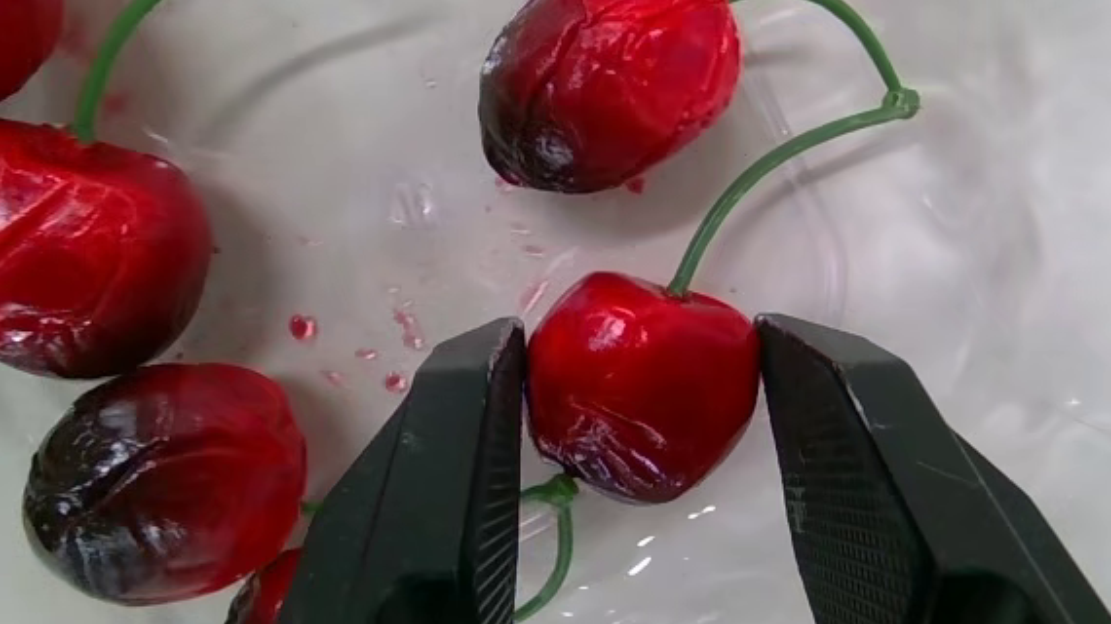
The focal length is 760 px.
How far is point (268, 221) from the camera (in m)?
0.11
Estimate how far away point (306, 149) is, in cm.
10.4
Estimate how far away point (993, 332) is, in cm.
11.4
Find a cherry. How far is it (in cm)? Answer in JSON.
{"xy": [640, 385], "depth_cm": 9.2}
